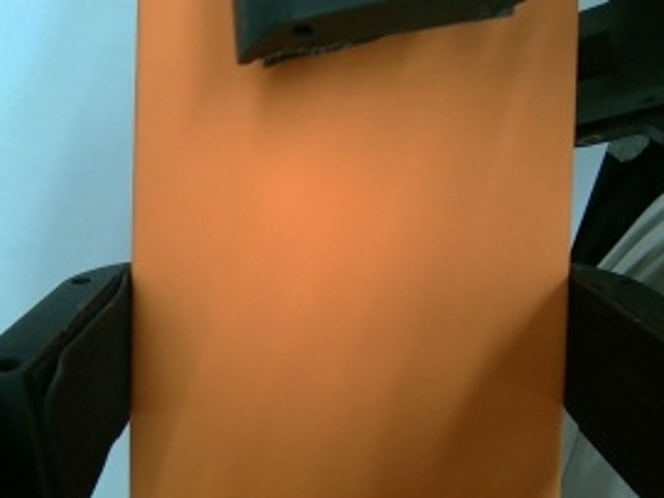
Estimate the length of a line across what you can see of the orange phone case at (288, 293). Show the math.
Physical size ≈ 6.8 cm
Opposite edges: (139, 292), (565, 296)
Size in pixels = √((565 − 139)² + (296 − 292)²) = 426 px
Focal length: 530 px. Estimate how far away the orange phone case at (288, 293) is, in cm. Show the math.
Depth = focal length × physical size ÷ size in pixels = 530 × 6.8 ÷ 426 = 8.5 cm
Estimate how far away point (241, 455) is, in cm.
8.5
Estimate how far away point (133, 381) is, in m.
0.086
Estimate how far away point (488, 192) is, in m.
0.085
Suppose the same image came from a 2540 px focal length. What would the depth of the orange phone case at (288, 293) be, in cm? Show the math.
Depth = focal length × physical size ÷ size in pixels = 2540 × 6.8 ÷ 426 = 40.5 cm
